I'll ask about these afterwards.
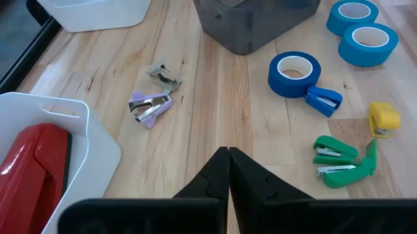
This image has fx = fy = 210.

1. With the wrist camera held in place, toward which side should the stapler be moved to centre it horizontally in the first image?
left
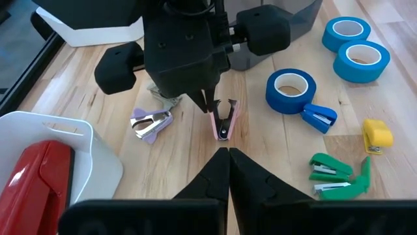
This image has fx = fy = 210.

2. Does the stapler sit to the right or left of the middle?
left
